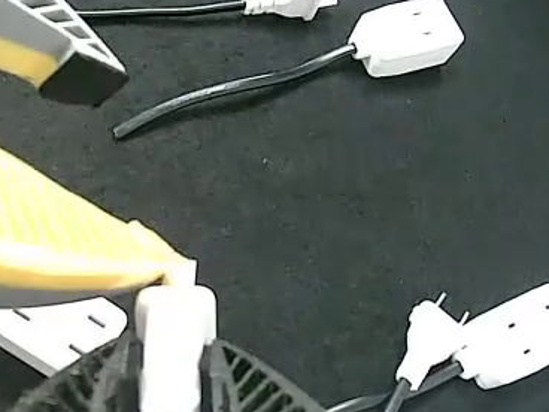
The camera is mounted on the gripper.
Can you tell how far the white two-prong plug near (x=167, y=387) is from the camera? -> 11.1 cm
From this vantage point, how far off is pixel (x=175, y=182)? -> 27.8 cm
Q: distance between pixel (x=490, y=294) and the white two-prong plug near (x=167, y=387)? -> 22.6 cm
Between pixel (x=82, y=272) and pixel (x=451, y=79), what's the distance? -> 29.3 cm
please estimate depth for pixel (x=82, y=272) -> 10.2 cm
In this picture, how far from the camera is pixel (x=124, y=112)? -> 28.5 cm
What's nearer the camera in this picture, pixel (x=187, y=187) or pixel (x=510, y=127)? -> pixel (x=187, y=187)
